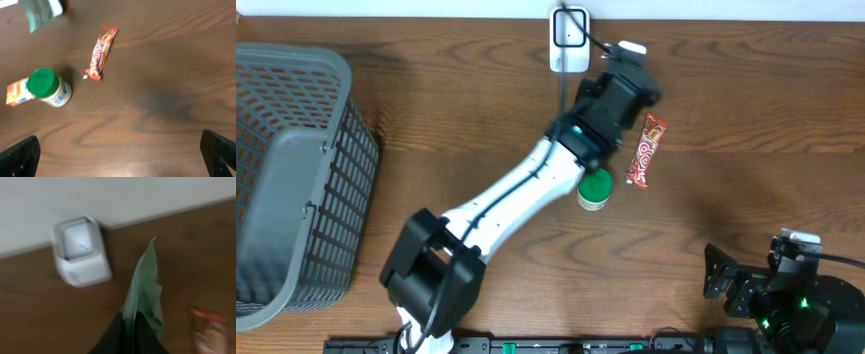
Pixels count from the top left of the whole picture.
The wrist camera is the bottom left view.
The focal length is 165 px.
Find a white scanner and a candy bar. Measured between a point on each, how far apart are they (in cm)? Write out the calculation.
White scanner: at (81, 250), depth ≈ 31.2 cm
Candy bar: at (207, 329), depth ≈ 28.1 cm
Offset in the image plane ≈ 26.5 cm
Depth offset = 31.2 - 28.1 = 3.1 cm
Straight-line distance = √(offset in the image plane² + depth offset²) = √(26.5² + 3.1²) = 26.7 cm
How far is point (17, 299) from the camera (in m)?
0.340
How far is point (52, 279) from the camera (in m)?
0.360
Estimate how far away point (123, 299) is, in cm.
32.4
